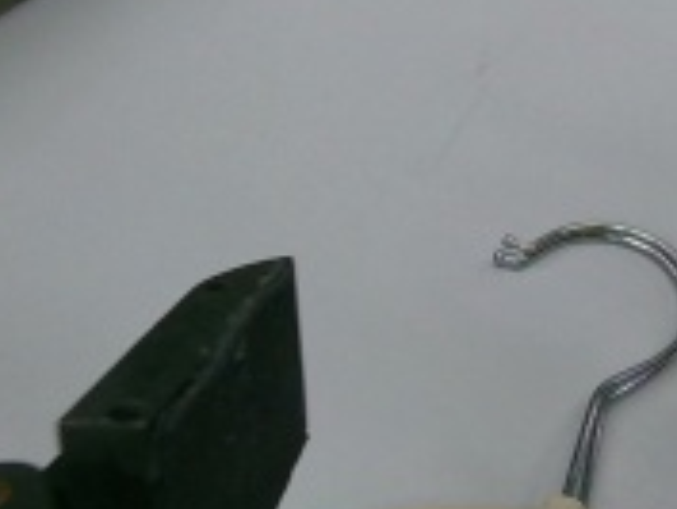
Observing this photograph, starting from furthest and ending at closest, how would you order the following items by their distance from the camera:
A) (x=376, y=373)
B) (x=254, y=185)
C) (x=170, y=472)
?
(x=254, y=185) → (x=376, y=373) → (x=170, y=472)

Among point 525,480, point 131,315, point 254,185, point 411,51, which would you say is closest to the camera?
point 525,480

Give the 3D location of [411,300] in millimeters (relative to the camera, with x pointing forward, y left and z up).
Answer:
(213, -19, -12)

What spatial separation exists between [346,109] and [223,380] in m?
0.19

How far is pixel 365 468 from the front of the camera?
0.19 meters

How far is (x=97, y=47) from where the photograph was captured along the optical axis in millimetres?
313

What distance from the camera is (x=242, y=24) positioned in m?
0.30

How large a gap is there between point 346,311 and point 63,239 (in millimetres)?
90

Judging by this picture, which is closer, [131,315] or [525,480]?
[525,480]

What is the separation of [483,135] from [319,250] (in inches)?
2.35

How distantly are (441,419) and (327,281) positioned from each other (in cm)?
5.3

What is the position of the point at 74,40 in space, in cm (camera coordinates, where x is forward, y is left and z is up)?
(31.9, 9.1, 7.6)

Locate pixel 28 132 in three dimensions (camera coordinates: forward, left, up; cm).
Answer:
(29.1, 9.6, 3.9)

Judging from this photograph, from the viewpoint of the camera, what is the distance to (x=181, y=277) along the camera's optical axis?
236mm

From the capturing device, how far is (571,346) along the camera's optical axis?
0.631 feet

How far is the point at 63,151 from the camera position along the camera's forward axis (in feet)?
0.92

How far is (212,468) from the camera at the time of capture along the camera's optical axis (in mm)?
79

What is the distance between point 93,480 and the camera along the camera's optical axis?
0.07 metres

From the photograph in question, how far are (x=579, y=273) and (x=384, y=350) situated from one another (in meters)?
0.05

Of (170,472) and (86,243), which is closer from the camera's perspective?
(170,472)

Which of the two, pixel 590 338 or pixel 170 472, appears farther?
pixel 590 338

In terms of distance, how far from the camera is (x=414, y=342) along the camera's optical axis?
205mm

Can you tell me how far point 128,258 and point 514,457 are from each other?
123mm
